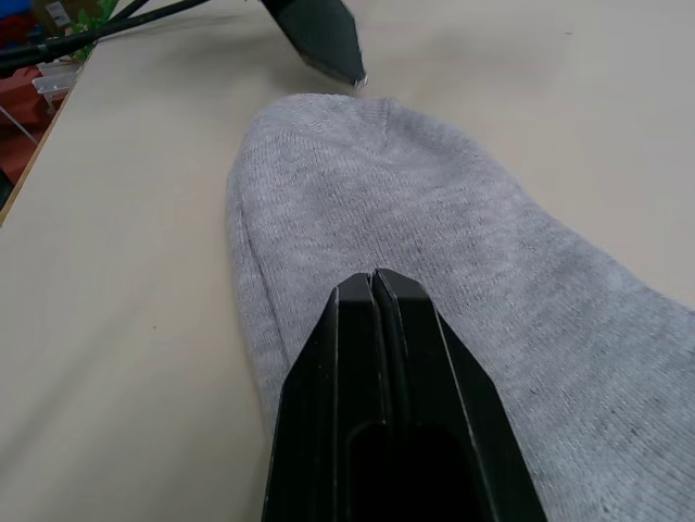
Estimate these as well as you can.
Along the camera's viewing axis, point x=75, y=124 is 19 centimetres out.
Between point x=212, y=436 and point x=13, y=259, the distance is 9 centimetres.
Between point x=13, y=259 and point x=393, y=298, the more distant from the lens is point x=13, y=259.
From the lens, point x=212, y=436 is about 9 centimetres away.
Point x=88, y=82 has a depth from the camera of 22 centimetres.
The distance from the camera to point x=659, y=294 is 10 centimetres.
